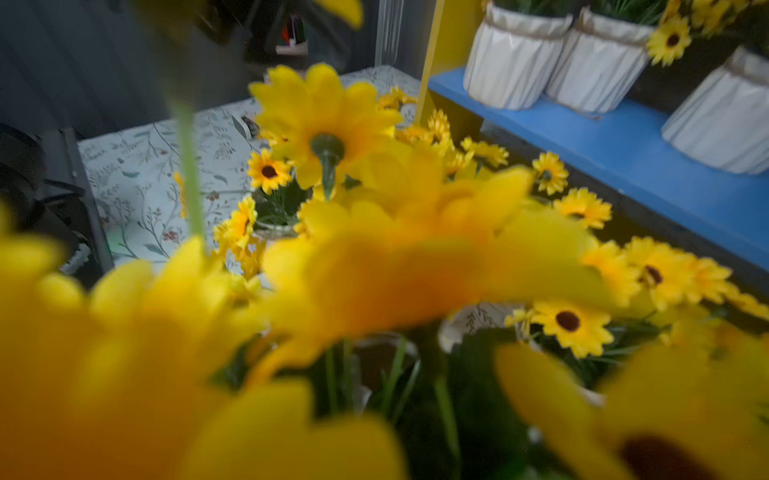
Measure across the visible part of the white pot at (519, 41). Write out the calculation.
True size ≈ 8.9 cm
Edge pixels: (473, 41), (552, 68)
Size in pixels = √((552 − 473)² + (68 − 41)²) = 83 px
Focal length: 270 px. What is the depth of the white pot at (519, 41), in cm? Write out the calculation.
Distance = focal length × true size ÷ size in pixels = 270 × 8.9 ÷ 83 = 29.0 cm
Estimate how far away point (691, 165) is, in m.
0.283
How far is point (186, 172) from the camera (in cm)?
42.6
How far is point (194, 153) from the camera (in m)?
0.465
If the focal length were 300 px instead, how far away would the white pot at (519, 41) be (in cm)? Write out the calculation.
Distance = focal length × true size ÷ size in pixels = 300 × 8.9 ÷ 83 = 32.2 cm
